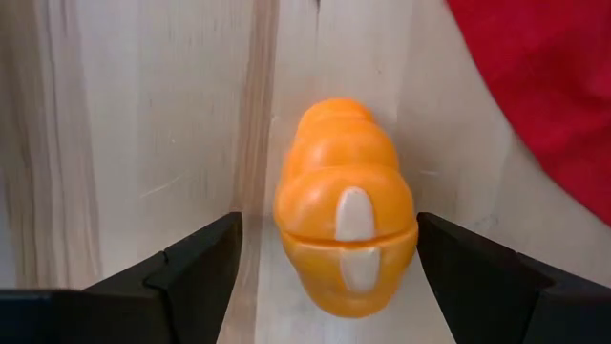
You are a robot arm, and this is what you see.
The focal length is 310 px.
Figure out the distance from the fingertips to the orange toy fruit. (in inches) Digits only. 1.3
